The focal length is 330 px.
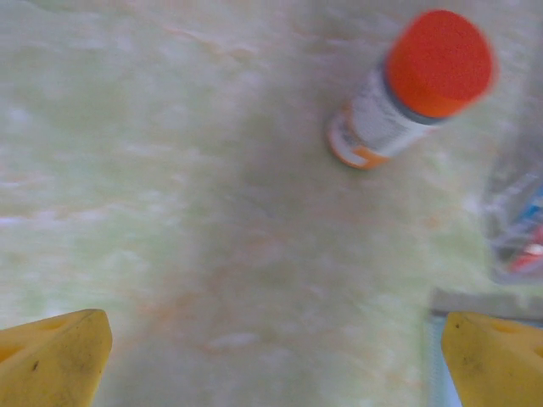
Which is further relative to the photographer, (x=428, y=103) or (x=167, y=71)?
(x=167, y=71)

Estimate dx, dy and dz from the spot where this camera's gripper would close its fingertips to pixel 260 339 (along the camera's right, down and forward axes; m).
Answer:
(-0.008, 0.060, 0.124)

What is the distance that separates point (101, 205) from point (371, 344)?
8.16 inches

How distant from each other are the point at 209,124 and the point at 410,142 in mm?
139

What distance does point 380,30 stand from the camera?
29.6 centimetres

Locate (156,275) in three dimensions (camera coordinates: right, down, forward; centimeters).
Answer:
(-7.5, 4.7, 21.6)

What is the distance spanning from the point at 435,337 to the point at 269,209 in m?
0.15

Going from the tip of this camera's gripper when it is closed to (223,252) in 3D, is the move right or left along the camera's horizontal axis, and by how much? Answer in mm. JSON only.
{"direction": "left", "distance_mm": 34}

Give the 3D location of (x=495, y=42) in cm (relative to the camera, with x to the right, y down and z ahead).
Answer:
(21.6, -15.5, 31.9)

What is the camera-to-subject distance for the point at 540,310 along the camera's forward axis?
10.43 inches

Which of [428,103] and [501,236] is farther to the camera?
[501,236]

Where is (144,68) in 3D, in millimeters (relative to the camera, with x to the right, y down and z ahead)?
(-94, -100, 245)

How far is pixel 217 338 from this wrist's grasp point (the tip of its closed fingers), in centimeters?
13.7

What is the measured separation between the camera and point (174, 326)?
0.693 feet

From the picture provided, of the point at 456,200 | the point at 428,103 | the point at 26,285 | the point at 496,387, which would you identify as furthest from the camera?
the point at 456,200

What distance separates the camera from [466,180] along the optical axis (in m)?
0.28

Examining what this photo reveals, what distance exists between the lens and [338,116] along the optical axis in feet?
0.77

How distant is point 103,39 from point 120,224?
5.49 inches

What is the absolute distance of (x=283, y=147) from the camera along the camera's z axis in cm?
25.3

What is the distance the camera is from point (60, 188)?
21.6 cm

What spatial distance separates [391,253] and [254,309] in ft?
0.36

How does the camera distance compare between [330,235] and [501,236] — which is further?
[501,236]

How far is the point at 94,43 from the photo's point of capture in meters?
0.24

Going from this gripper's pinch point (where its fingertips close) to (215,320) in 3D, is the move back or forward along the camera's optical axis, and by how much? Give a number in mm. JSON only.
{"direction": "forward", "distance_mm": 121}

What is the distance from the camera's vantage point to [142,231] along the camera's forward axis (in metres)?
0.22

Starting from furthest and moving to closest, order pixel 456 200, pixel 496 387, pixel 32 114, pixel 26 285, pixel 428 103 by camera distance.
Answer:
pixel 456 200
pixel 32 114
pixel 26 285
pixel 428 103
pixel 496 387

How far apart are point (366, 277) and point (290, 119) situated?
0.436ft
